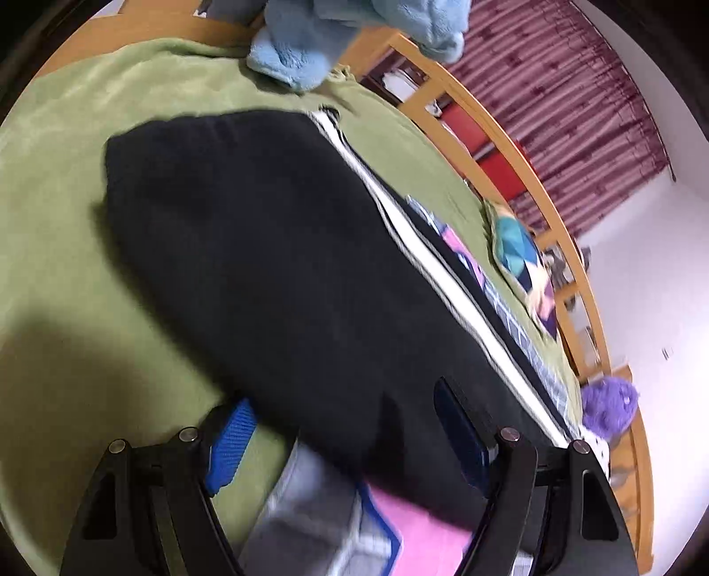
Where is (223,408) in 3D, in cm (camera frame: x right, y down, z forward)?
(-4.3, 3.4, 8.2)

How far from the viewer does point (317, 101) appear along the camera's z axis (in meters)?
0.328

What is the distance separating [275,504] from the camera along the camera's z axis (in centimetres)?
7.9

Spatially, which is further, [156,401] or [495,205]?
[495,205]

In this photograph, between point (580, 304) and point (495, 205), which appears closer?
point (495, 205)

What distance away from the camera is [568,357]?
3.446 ft

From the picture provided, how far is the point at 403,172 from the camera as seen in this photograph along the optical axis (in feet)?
1.347

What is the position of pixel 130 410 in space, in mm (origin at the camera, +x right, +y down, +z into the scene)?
(-73, 35, 64)

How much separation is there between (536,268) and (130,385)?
762 millimetres

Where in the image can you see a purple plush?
(609, 403)

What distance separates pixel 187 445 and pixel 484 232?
0.732 m

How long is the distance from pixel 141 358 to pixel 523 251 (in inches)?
28.37

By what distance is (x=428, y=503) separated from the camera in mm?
116

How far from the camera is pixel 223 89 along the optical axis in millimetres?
186

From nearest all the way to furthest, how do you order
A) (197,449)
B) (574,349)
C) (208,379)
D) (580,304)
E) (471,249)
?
(197,449), (208,379), (471,249), (574,349), (580,304)

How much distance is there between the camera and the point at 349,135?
0.333m

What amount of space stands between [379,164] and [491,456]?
0.374 m

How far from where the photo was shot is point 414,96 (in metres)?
0.639

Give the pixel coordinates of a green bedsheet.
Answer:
(67, 186)

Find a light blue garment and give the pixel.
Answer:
(310, 44)
